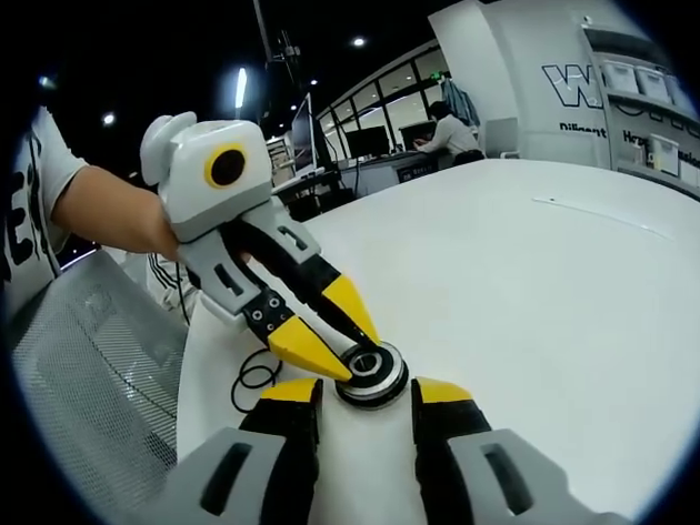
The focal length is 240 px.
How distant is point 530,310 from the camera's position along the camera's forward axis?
0.133m

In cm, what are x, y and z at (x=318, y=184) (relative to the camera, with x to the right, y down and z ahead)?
(-9.9, -24.1, 69.8)

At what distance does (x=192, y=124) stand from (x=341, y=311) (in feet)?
0.528

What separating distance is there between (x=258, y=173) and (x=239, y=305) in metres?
0.084

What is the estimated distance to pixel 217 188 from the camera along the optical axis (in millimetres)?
116

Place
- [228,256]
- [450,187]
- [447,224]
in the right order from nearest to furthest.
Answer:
[228,256] < [447,224] < [450,187]

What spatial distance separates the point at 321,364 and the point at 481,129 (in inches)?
99.38

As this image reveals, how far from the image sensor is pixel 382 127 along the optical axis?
252.1 cm

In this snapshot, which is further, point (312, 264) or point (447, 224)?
point (447, 224)

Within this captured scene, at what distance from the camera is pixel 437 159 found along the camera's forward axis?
78.54 inches

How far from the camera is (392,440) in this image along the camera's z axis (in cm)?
9.4

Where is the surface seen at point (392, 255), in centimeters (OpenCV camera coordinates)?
(5.2, -0.8, 28.2)

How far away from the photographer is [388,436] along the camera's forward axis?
0.316 ft

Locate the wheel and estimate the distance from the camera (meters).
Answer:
[371,375], 0.117 meters

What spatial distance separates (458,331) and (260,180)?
169 millimetres

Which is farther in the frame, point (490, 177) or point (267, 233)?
point (490, 177)

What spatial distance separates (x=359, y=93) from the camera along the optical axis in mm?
3655

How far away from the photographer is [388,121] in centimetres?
352.6
